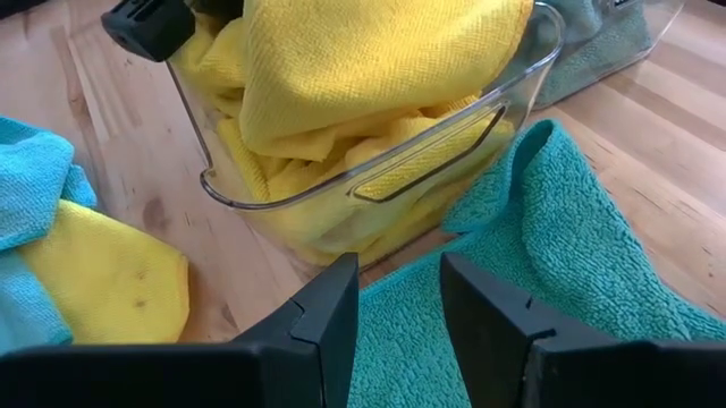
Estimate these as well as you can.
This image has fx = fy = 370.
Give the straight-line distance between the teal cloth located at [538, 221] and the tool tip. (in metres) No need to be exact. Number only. 0.11
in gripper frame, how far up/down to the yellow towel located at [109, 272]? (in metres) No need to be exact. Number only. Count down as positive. 0.07
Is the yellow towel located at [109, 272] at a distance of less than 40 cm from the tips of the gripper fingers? Yes.
